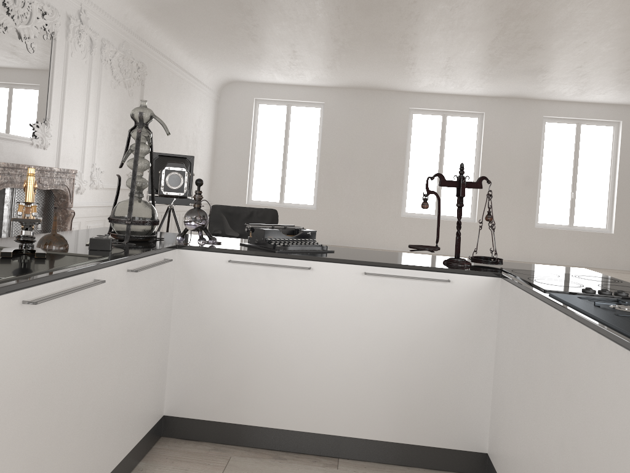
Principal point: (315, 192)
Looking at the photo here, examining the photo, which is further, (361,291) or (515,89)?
(515,89)

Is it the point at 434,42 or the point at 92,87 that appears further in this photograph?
the point at 434,42

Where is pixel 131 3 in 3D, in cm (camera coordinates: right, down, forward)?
(-266, -275, 791)

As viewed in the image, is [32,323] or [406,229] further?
[406,229]

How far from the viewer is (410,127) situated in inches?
520

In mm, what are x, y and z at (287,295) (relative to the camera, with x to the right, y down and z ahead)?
(-123, 461, 2450)

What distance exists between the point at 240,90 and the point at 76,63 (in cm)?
670

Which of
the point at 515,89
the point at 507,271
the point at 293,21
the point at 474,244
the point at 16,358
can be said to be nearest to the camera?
the point at 16,358

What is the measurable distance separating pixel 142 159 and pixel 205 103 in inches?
405

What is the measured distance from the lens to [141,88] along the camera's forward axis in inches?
352

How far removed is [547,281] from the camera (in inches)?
84.2

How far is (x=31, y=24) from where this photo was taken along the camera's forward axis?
5960mm

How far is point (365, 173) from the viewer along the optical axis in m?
13.2

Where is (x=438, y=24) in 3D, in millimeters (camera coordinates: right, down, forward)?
(1818, -2483, 8016)

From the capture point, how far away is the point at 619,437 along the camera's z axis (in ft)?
4.05

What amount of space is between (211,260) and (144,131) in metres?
0.67

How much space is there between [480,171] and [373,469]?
1132 centimetres

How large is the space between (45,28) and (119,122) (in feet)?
7.18

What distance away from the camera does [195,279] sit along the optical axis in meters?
2.49

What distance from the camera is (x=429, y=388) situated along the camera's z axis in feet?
7.84

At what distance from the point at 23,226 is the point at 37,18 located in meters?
5.16

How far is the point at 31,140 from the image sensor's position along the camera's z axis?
6.08 meters

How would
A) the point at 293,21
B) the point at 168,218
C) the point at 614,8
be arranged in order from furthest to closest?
the point at 293,21, the point at 614,8, the point at 168,218
